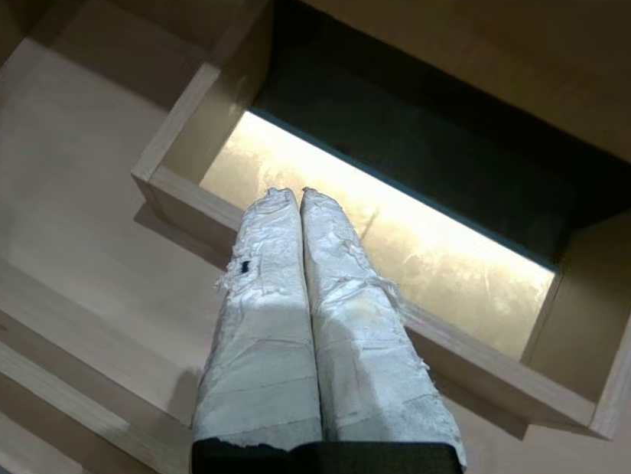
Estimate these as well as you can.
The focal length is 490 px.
- Say the depth of point (56, 280).
- 0.475 m
- I want to know how far point (151, 221) is from the camera.
- 0.505 m
- Assess if point (5, 24) is at a larger distance from the camera than point (382, 57).
- No
- How far away from the viewer does point (587, 267) sit?
- 0.514 m
